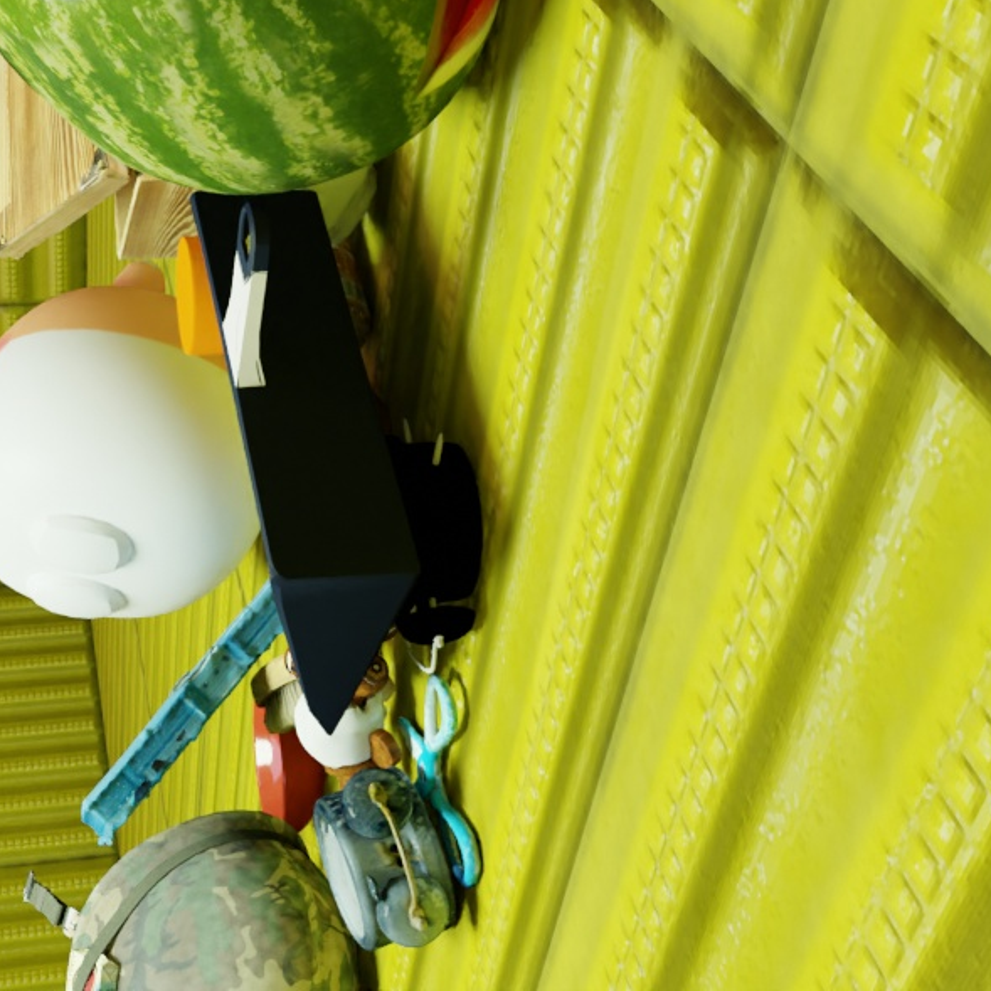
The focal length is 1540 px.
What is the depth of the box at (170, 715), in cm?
104.6
